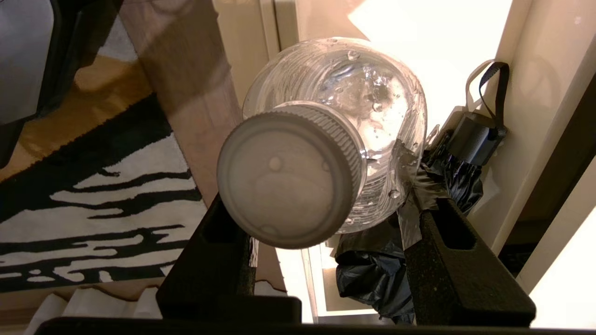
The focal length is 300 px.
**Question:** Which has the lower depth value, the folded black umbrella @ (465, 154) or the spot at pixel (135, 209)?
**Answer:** the folded black umbrella @ (465, 154)

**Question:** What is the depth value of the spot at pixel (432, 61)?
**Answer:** roughly 26.0 centimetres

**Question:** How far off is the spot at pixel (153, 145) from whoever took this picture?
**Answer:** roughly 63.6 centimetres

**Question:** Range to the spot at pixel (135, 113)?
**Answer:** roughly 59.0 centimetres

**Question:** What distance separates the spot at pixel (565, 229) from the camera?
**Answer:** roughly 20.5 centimetres

